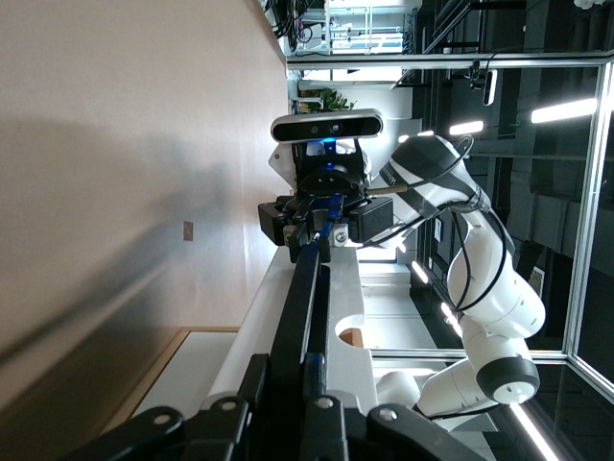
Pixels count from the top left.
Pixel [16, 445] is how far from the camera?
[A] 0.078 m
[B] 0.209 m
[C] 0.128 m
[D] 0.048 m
B
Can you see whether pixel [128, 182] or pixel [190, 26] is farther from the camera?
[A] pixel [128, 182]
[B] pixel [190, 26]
B
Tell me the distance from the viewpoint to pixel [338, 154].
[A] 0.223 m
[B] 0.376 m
B
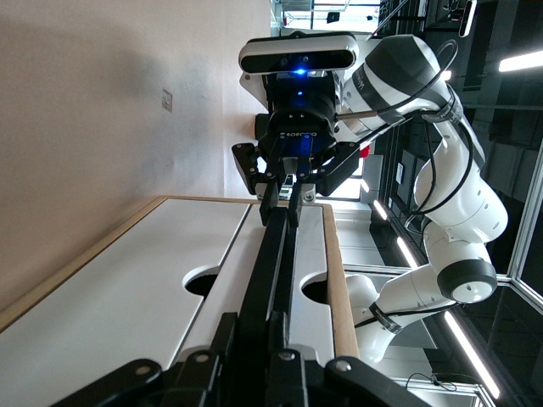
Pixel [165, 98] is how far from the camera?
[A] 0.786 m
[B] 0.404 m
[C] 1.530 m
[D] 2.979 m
B
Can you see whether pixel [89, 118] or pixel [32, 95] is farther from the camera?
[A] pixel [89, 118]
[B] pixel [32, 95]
A
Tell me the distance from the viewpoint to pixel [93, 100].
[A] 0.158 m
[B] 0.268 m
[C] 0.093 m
B
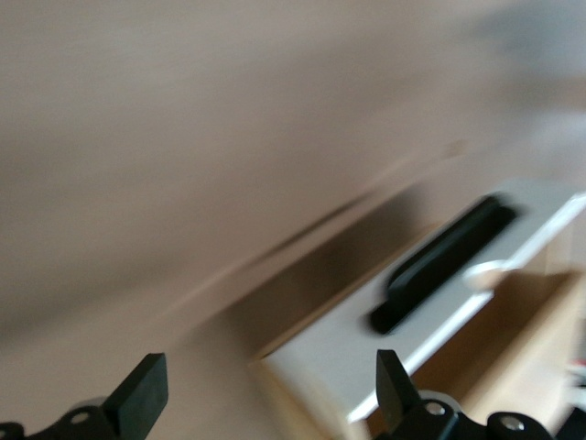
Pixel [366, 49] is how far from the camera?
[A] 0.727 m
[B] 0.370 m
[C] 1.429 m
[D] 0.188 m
B
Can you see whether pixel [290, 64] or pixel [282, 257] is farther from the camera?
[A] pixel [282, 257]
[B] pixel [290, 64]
A
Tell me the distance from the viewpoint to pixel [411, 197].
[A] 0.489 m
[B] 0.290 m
A
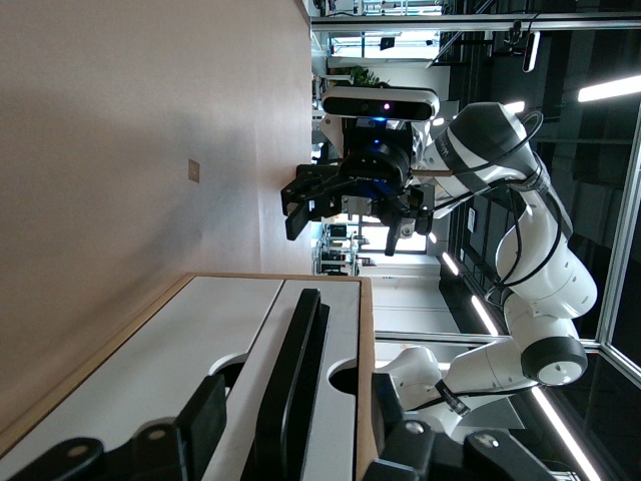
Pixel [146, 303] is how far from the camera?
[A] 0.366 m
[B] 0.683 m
A
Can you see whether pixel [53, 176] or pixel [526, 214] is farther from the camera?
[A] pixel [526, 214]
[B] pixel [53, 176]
A
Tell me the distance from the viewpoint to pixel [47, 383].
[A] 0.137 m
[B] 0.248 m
B
